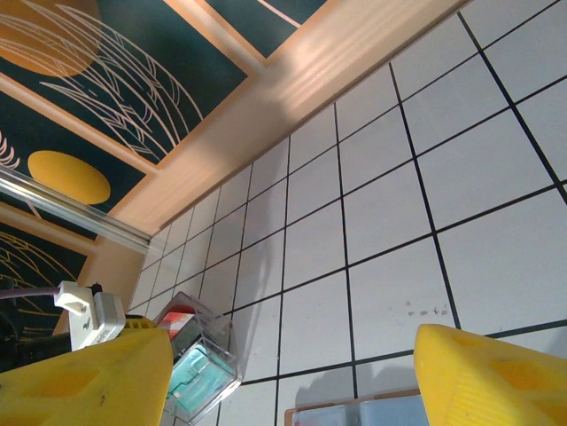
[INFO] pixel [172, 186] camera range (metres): 0.802
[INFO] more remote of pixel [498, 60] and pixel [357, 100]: pixel [357, 100]
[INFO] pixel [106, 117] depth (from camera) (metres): 0.662
